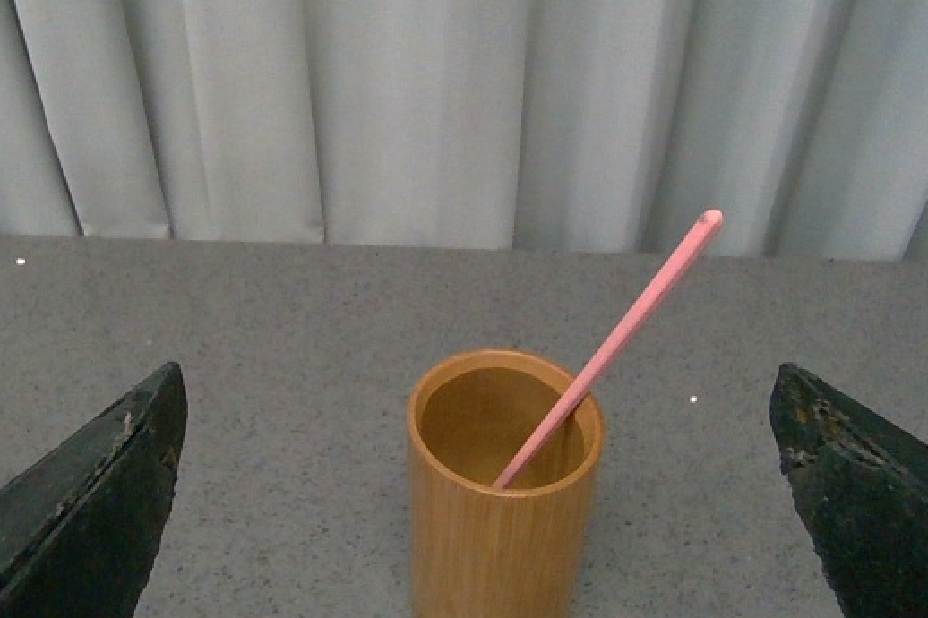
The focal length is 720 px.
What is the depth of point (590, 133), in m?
0.61
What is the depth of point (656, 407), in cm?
47.5
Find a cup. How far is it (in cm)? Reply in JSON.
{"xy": [495, 552], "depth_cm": 28.4}
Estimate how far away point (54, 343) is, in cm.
53.0
